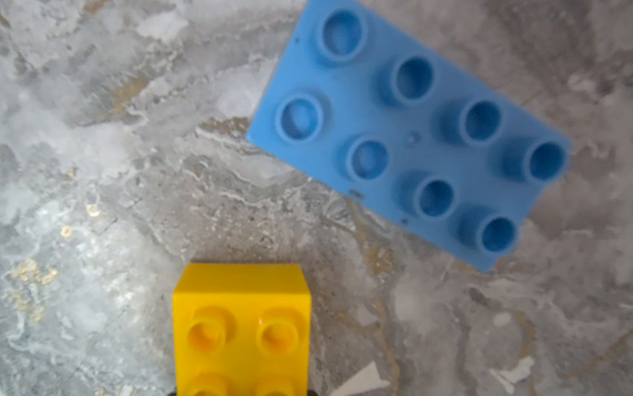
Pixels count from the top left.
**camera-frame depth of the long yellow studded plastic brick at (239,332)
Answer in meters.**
The depth is 0.07 m.

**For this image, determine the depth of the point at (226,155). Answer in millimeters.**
Roughly 89 mm.

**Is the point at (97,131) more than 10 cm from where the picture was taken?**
nope

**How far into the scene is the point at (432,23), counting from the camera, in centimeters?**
It's about 10 cm away.

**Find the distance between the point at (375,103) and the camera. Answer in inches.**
Approximately 3 in.

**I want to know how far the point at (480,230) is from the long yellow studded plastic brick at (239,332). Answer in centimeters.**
Estimated: 6 cm.

